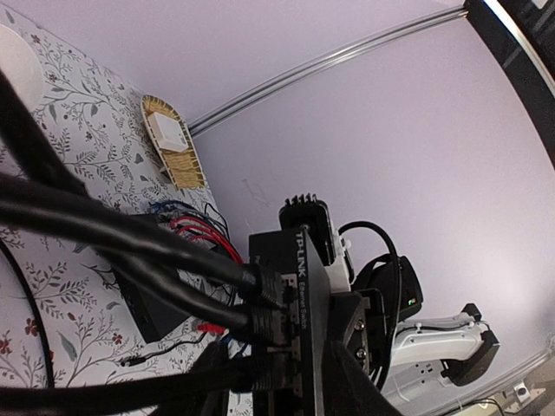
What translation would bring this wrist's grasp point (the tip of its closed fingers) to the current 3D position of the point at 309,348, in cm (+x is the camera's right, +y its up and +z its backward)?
(1.2, -0.3, -0.8)

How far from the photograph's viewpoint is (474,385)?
58.8 cm

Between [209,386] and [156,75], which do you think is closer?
[209,386]

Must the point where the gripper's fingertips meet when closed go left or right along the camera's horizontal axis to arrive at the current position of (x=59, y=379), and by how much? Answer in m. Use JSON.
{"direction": "left", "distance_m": 0.189}

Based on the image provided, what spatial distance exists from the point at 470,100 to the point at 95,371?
97.1 centimetres

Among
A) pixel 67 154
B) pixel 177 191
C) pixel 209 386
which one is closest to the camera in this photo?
pixel 209 386

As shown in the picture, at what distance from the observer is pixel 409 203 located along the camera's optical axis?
697 mm

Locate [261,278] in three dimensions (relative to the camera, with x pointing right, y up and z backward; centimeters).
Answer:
(-0.4, -2.2, -8.5)

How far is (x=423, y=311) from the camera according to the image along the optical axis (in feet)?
2.163

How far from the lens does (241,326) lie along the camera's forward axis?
77mm

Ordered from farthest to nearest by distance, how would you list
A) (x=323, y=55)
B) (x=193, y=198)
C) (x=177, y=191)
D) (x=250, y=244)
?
(x=323, y=55)
(x=193, y=198)
(x=177, y=191)
(x=250, y=244)

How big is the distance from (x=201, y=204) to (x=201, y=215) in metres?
0.060

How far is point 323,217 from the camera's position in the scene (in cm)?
20.5

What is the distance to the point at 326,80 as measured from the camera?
770 mm

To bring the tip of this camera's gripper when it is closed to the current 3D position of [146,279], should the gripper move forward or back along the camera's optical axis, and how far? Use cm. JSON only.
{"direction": "back", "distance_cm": 4.2}

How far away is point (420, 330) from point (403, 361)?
0.046 meters

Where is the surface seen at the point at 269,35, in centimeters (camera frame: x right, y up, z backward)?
(-1.3, 38.3, -59.6)

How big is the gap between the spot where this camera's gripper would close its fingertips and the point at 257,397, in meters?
0.023

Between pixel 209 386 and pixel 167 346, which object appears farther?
pixel 167 346

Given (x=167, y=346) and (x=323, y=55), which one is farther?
(x=323, y=55)

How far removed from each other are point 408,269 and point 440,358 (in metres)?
0.184

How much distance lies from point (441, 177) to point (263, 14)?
22.90 inches

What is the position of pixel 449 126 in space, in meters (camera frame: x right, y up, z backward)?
(0.473, 0.211, -0.687)

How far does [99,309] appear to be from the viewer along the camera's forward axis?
268 millimetres

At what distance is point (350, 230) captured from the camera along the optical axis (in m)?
0.721

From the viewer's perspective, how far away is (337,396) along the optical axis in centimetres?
7.4

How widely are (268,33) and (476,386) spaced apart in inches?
42.13
